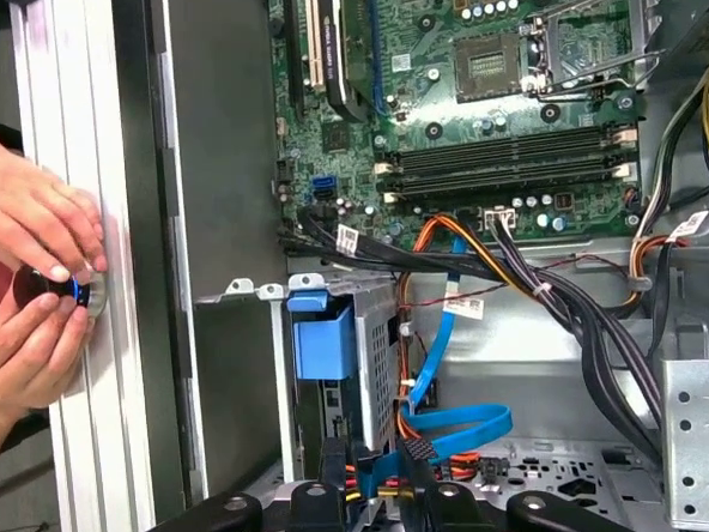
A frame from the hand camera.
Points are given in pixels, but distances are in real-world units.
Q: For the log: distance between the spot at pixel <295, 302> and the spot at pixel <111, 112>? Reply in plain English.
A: 348 mm
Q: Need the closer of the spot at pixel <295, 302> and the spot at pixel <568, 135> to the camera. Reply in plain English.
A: The spot at pixel <295, 302> sits closer.
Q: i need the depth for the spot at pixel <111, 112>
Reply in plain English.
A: About 442 mm.
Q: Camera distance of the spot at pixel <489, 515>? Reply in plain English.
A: 109 mm, roughly.
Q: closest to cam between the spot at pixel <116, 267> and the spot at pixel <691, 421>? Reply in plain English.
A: The spot at pixel <691, 421> is closer to the camera.
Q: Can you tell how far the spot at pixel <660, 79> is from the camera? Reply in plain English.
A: It's about 298 mm away.
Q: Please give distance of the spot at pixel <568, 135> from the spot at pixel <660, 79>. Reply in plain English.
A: Estimated: 64 mm.
